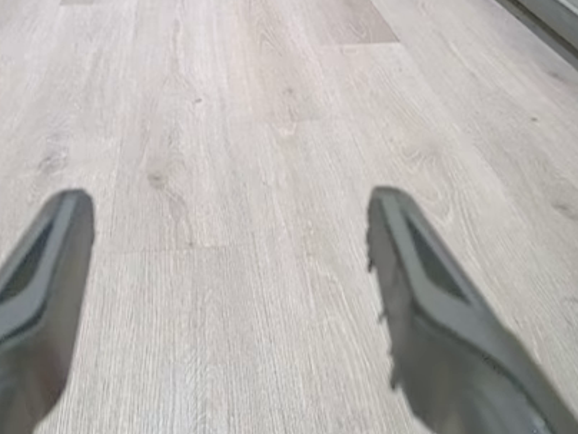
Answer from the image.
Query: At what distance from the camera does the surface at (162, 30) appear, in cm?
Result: 144.6 cm
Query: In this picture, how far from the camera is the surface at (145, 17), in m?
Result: 1.514 m
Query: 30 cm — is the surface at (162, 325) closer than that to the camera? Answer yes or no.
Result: no
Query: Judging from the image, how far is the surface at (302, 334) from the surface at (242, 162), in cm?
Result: 34.9 cm
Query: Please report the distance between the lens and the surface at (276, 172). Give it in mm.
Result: 1034 mm
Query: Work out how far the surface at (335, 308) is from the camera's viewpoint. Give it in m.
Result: 0.818 m
